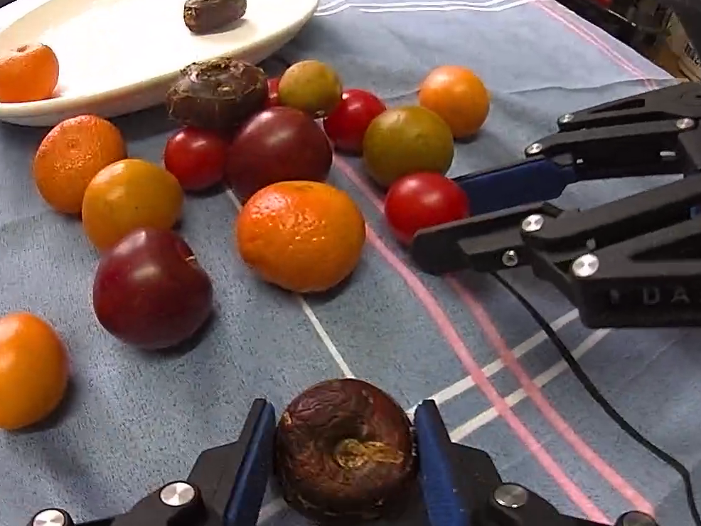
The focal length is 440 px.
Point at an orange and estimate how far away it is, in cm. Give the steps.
Pixel: (299, 233)
Edges: (237, 237), (365, 237)
Size in pixels = 365 - 237 = 128 px
Real size ~ 4.1 cm
Distance = focal length * real size / size in pixels = 440 * 4.1 / 128 = 14.1 cm
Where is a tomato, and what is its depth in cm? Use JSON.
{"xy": [426, 198], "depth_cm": 15.1}
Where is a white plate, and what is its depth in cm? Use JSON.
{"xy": [118, 34], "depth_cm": 24.9}
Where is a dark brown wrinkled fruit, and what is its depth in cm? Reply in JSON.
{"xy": [343, 445], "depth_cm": 10.9}
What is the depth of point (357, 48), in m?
0.255
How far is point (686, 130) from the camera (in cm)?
10.5
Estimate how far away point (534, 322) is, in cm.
15.4
